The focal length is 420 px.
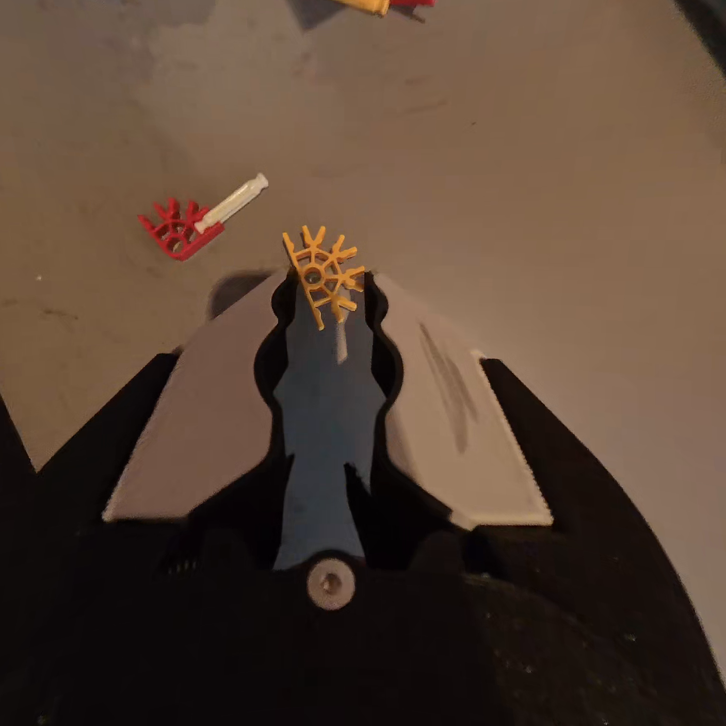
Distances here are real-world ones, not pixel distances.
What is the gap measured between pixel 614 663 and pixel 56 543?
0.235ft

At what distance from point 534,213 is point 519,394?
0.104 metres

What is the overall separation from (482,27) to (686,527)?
8.12 inches

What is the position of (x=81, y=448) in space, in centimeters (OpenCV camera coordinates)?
(-4.9, 1.4, 7.1)

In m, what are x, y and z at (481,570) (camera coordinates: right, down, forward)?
(0.018, 0.031, 0.069)

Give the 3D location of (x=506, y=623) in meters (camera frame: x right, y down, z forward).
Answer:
(0.016, 0.029, 0.053)

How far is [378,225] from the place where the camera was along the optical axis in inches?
6.28

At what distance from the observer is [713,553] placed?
0.163 metres

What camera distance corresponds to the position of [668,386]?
0.535 ft

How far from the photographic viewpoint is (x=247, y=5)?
158mm

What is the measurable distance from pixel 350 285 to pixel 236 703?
0.394 feet

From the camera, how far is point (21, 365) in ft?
0.502

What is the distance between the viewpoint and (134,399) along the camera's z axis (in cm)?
8.1

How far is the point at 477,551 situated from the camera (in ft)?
0.225

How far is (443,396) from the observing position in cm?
8.7

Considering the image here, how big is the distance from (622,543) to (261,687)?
0.171 feet

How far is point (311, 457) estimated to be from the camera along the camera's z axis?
15.8 cm

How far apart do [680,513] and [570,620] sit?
141mm
